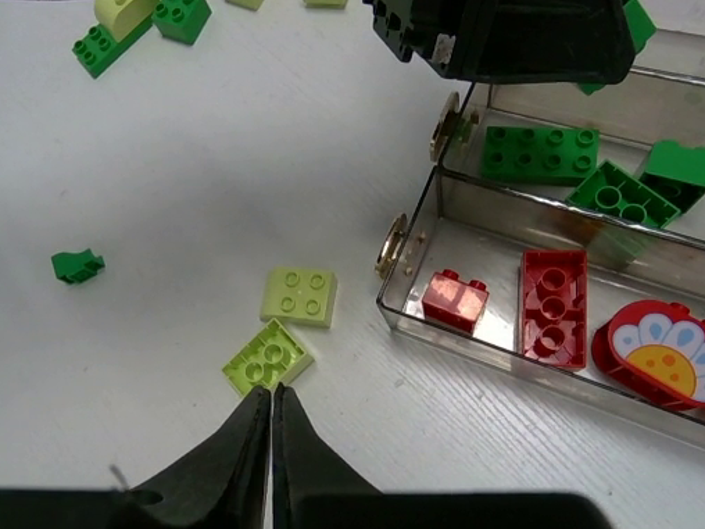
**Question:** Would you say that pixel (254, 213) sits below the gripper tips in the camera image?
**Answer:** No.

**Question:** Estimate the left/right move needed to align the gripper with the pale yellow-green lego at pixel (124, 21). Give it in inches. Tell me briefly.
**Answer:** Should be 5.1 inches left.

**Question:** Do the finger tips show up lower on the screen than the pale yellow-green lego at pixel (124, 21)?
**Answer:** Yes.

